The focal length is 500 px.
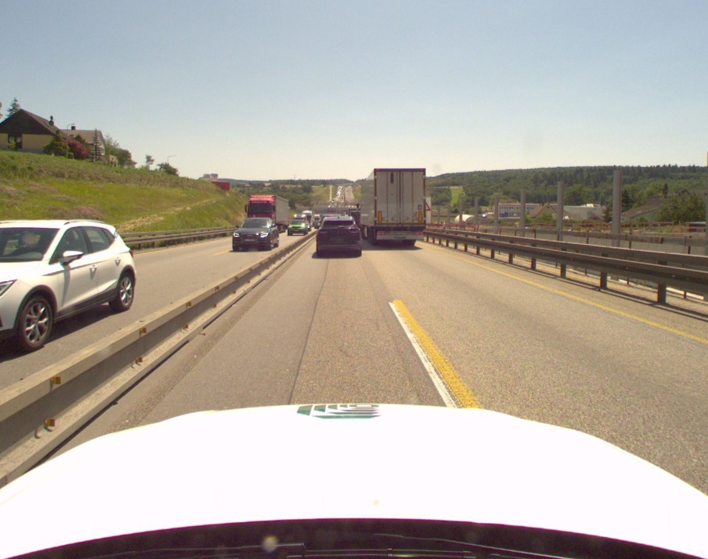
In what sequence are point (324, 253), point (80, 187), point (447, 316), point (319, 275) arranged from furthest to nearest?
point (80, 187) > point (324, 253) > point (319, 275) > point (447, 316)

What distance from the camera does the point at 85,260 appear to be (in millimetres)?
7032

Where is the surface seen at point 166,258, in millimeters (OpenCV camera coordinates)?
(-7395, -843, 19540)

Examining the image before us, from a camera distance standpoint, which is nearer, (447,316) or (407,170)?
(447,316)

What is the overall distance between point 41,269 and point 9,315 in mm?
632

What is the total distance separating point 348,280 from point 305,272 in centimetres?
214

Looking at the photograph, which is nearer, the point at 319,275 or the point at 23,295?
the point at 23,295

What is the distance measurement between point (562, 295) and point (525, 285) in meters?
1.58

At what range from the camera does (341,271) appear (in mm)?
14276

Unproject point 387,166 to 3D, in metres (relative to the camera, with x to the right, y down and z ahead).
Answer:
(1.67, -5.57, 24.52)

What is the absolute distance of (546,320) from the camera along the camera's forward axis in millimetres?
7523

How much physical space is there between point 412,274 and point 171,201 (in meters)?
67.2

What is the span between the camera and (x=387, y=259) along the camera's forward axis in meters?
18.2

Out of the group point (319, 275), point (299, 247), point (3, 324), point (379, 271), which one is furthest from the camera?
point (299, 247)

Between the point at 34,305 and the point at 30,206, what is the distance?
3893cm

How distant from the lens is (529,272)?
1393 cm

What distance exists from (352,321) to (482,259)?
11.9m

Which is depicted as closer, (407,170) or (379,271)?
(379,271)

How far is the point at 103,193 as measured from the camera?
6127 cm

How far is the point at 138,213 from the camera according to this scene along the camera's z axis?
173ft

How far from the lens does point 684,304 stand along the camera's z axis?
358 inches

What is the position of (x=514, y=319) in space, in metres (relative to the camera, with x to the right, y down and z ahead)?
(2.32, 0.55, 7.54)

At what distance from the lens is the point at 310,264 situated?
53.7 ft
